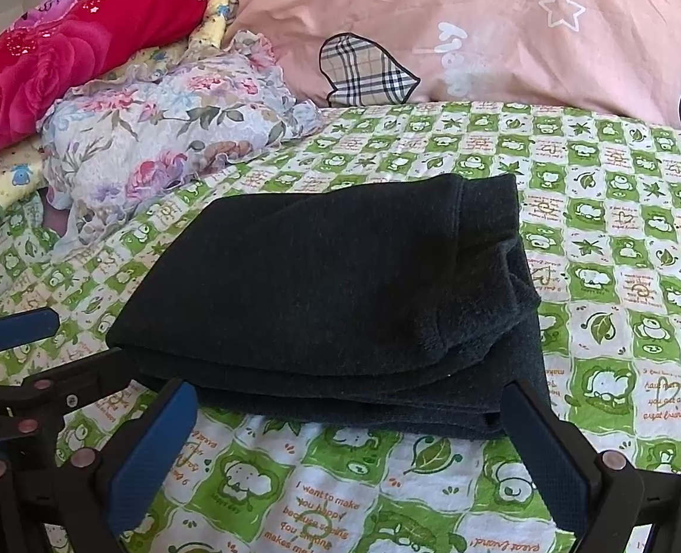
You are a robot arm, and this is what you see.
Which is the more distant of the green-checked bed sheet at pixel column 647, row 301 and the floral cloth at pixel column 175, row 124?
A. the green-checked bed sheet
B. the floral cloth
B

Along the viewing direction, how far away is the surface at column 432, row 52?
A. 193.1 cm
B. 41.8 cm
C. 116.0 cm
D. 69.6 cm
B

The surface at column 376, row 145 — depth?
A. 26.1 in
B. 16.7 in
B

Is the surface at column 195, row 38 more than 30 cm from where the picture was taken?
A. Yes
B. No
A

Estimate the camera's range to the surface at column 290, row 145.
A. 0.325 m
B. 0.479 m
B

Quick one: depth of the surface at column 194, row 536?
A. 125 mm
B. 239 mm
A

